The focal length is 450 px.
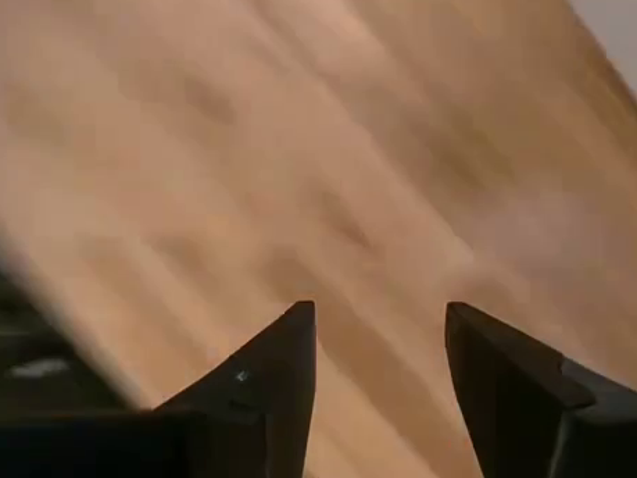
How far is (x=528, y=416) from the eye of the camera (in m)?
0.068

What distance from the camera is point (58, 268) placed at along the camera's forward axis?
0.434 metres

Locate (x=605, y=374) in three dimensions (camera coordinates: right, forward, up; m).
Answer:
(0.189, 0.282, -0.089)

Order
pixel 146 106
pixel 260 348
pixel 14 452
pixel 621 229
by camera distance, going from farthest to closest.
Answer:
pixel 146 106 > pixel 621 229 > pixel 260 348 > pixel 14 452

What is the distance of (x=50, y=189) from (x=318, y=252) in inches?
10.14

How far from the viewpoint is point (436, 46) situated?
0.272m

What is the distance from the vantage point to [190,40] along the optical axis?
33.0cm

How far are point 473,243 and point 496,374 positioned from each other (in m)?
0.228

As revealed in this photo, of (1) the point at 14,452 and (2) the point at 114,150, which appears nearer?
(1) the point at 14,452

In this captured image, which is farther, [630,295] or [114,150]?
[114,150]

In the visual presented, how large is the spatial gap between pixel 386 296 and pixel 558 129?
156mm

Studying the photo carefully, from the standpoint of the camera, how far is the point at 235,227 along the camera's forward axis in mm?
354

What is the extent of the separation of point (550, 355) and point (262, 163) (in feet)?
0.917

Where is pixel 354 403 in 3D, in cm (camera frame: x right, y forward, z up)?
(2.9, 35.6, -13.1)

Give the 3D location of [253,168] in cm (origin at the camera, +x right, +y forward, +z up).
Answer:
(-4.7, 33.6, 5.1)

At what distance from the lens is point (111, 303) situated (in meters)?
0.421

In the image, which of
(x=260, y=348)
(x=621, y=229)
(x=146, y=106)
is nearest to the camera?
(x=260, y=348)

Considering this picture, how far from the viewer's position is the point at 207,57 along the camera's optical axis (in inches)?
12.94

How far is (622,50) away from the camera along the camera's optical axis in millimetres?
237

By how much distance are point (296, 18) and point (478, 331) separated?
0.272 meters

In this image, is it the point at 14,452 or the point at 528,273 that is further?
the point at 528,273

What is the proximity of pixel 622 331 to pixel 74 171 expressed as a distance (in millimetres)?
438

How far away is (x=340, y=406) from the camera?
1.186 ft
